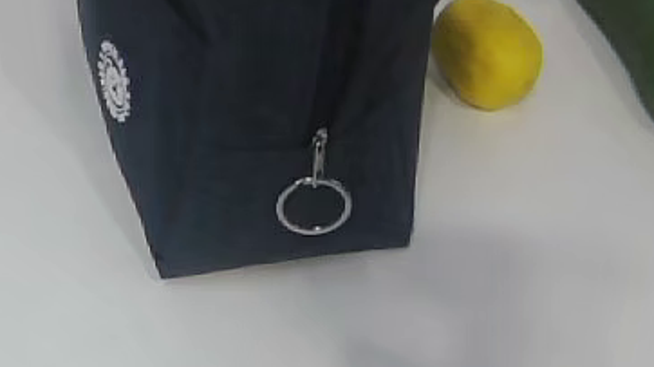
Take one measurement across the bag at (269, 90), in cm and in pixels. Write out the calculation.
True size ≈ 13.4 cm
Endpoints: (98, 90), (421, 90)
Apparent size = 421 - 98 = 323 px
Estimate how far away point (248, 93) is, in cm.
30.0
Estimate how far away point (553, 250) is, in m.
0.398
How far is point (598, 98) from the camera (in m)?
0.464
